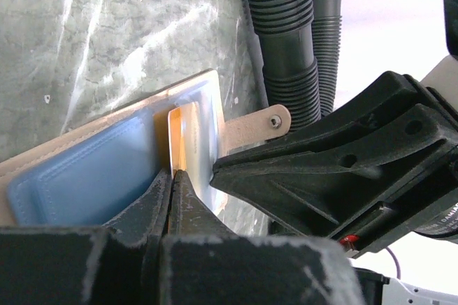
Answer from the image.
Question: Can you tell how far the card holder seen at [74, 191] is from the camera?
Answer: 4.1 inches

Question: What left-right shift would put the TCP in line with the card holder seen at [74, 191]?
Answer: 1.3 inches to the left

